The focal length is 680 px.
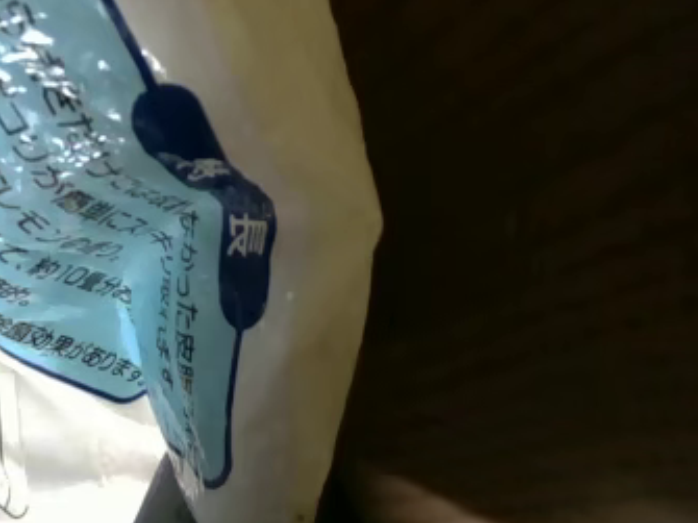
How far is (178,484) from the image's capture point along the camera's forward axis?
74 mm

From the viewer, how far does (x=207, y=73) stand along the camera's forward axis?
63 mm

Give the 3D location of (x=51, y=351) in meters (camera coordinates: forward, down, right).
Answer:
(0.093, 0.013, -0.043)

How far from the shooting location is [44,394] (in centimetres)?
12.1

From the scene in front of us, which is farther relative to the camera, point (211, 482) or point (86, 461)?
point (86, 461)

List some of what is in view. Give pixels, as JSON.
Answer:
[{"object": "white snack bag", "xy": [26, 188]}]

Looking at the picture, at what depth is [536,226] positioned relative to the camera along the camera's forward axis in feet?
0.246

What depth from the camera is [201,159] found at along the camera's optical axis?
0.215 ft

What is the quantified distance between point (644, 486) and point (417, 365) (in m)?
0.027

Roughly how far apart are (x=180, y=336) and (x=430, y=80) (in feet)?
0.125

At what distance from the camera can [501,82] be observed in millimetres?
71

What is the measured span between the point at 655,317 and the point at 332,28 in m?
0.044

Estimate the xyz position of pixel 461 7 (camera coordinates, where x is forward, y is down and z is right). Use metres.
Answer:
(0.070, -0.025, 0.011)

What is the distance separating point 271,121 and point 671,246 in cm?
3.9

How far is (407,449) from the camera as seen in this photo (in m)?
0.096

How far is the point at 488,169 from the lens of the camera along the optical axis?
7.5cm

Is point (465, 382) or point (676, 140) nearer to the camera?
point (676, 140)
